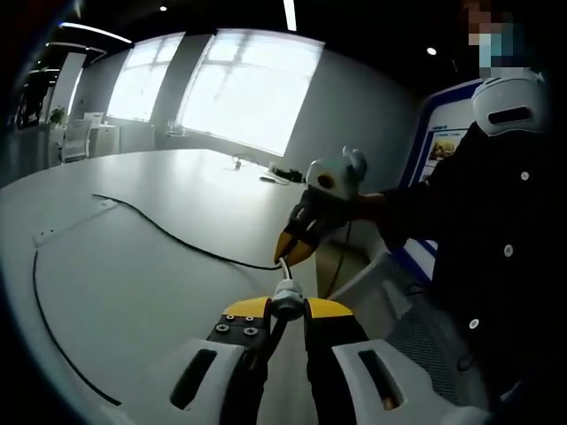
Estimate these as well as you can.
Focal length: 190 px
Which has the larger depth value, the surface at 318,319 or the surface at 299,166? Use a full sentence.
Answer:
Comparing how far the surface at 318,319 and the surface at 299,166 are from the camera, the farther is the surface at 299,166.
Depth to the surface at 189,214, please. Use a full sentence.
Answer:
Seen from the camera, the surface at 189,214 lies at a depth of 1.6 ft.
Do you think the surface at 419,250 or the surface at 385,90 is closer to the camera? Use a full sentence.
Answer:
Comparing how far the surface at 419,250 and the surface at 385,90 are from the camera, the nearer is the surface at 419,250.
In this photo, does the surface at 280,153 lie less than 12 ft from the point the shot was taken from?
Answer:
yes
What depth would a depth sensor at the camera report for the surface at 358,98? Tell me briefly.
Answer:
The surface at 358,98 sits 6.3 ft from the camera.
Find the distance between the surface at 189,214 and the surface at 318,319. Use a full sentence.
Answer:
A string stretched from the surface at 189,214 to the surface at 318,319 would measure 1.7 ft.
